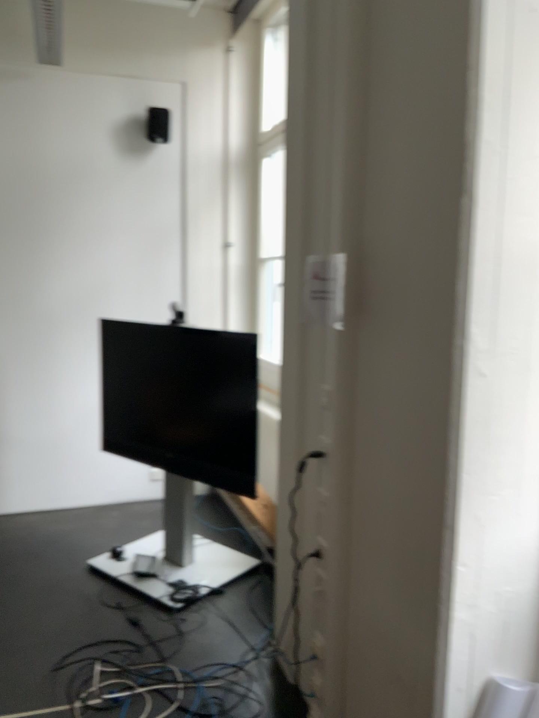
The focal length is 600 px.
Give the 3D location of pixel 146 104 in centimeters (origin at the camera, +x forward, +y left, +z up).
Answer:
(420, 85, 172)

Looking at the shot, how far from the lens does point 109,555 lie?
362 cm

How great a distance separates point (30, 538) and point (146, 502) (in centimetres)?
84

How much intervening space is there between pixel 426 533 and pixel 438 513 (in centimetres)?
8

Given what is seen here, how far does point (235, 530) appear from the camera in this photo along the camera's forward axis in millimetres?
3916

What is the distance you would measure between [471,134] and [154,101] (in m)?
3.35

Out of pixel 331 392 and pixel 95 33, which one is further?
pixel 95 33

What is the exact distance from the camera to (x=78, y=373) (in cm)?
428

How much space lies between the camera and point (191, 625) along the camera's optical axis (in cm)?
286

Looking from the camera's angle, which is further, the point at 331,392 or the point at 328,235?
the point at 328,235

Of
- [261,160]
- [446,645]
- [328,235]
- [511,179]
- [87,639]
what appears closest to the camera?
[511,179]

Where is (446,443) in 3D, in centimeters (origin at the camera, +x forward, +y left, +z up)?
(149, -44, -23)

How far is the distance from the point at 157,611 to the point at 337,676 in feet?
4.01

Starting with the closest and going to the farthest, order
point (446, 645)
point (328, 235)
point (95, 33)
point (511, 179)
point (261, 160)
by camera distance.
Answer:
point (511, 179) < point (446, 645) < point (328, 235) < point (95, 33) < point (261, 160)

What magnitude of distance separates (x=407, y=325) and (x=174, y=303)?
9.57 ft

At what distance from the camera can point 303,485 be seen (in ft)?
8.09

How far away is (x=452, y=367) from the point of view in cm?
147

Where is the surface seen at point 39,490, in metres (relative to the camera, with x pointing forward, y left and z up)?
(4.29, 1.62, -0.99)

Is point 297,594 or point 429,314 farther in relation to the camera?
point 297,594

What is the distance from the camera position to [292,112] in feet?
7.95

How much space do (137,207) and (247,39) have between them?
1.45 meters

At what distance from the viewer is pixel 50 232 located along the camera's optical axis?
4.11 m

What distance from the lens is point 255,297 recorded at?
15.1 feet
